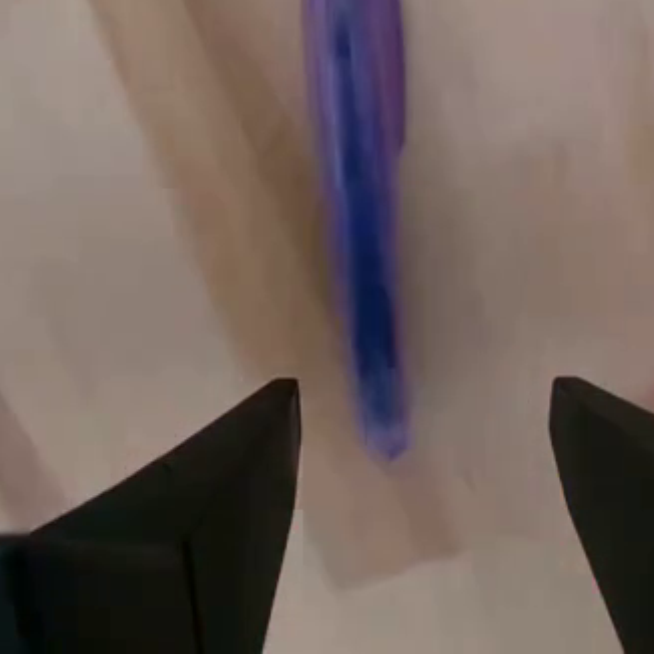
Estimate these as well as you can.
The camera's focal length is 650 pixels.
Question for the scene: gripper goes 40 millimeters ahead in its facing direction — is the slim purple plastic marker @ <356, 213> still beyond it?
No.

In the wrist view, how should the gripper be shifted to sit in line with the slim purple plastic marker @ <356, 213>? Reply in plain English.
13 millimeters to the left and 30 millimeters up, then it's aligned.

